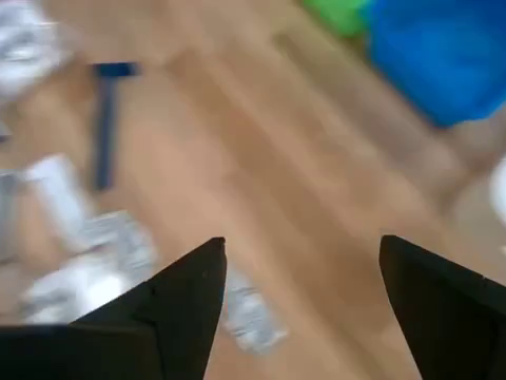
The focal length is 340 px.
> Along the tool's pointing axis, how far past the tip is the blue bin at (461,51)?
21.4 cm
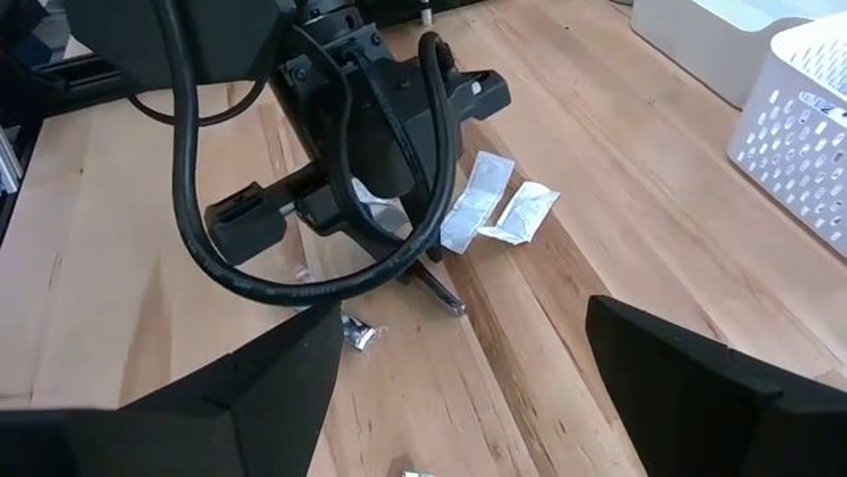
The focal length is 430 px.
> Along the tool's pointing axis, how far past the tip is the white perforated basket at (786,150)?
17.6 cm
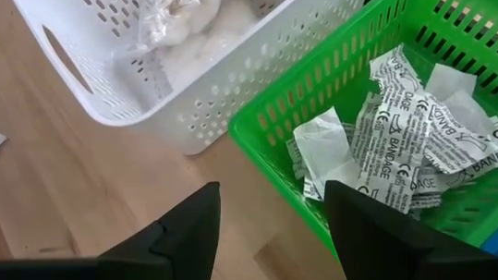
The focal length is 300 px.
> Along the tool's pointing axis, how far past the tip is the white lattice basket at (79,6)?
13.3 cm
